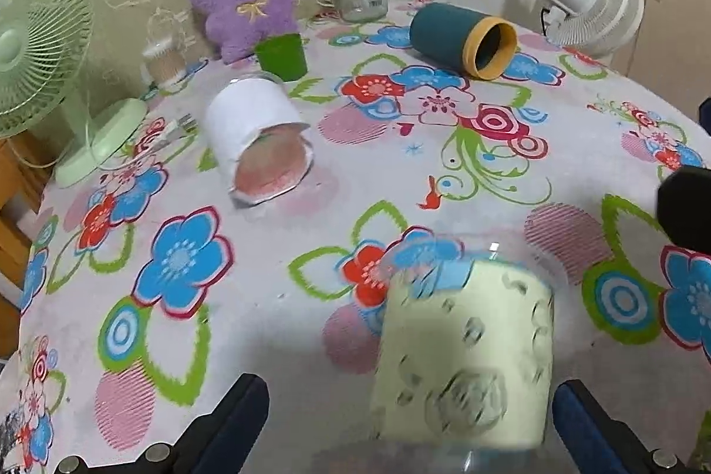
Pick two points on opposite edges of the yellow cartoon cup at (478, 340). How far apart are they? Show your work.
Physical size: about 5.7 cm
Opposite edges: (382, 333), (551, 346)
Size in the image = sqrt((551 - 382)^2 + (346 - 333)^2) = 169 px
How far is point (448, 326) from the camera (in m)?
0.107
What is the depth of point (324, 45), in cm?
39.1
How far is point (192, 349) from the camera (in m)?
0.177
